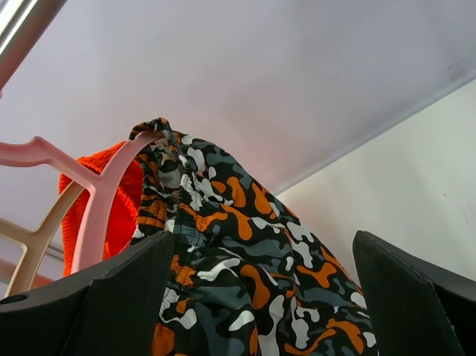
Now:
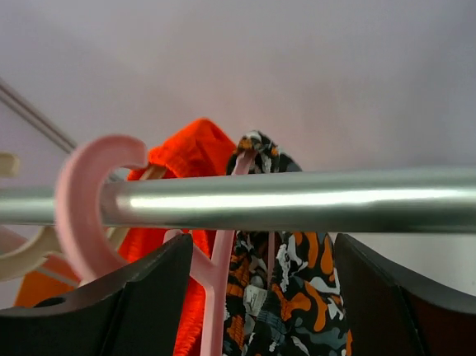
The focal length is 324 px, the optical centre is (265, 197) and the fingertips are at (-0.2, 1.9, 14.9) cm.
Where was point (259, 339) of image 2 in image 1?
[175, 244]
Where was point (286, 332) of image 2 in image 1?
[207, 240]
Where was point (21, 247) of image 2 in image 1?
out of view
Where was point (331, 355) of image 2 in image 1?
[273, 262]
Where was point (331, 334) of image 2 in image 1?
[268, 245]
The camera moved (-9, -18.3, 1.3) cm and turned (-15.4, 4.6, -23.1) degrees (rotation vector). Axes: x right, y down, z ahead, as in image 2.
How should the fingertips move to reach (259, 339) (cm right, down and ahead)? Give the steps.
Same point in image 1: (175, 244)
Lens distortion: small
Corrected for the turn = (175, 244) rotated by (15.4, -4.6, 23.1) degrees = (151, 113)
Shift in y = 113 − 339 = -226 px
Pixels from centre = 113 − 197 = -84 px
Depth = (focal length × move down − pixels from centre × move ahead) ÷ shift = (324 × (-18.3) − (-84) × 1.3) ÷ (-226) = (-5929.2 − (-109.2)) ÷ (-226) = -5820 ÷ (-226) = 25.8 cm
Right of the camera = (x − centre x) × depth ÷ focal length = (259 − 265) × 25.8 ÷ 324 = -0.5 cm
Down from the camera = (y − centre y) × depth ÷ focal length = (339 − 197) × 25.8 ÷ 324 = 11.3 cm
From the fingertips = (right, down, depth) − fingertips = (-0.5, 11.3, 25.8) − (-0.2, 1.9, 14.9) = (-0.3, 9.4, 10.9) cm
Between the fingers? no
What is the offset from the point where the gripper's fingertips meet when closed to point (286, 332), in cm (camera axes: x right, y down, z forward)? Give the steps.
Same point in image 1: (207, 240)
Lens distortion: small
Corrected for the turn = (207, 240) rotated by (15.4, -4.6, 23.1) degrees = (185, 122)
Shift in y = 122 − 332 = -210 px
Pixels from centre = 122 − 197 = -75 px
Depth = (focal length × move down − pixels from centre × move ahead) ÷ shift = (324 × (-18.3) − (-75) × 1.3) ÷ (-210) = (-5929.2 − (-97.5)) ÷ (-210) = -5831.7 ÷ (-210) = 27.8 cm
Right of the camera = (x − centre x) × depth ÷ focal length = (286 − 265) × 27.8 ÷ 324 = 1.8 cm
Down from the camera = (y − centre y) × depth ÷ focal length = (332 − 197) × 27.8 ÷ 324 = 11.6 cm
From the fingertips = (right, down, depth) − fingertips = (1.8, 11.6, 27.8) − (-0.2, 1.9, 14.9) = (2.0, 9.7, 12.9) cm
Between the fingers? no
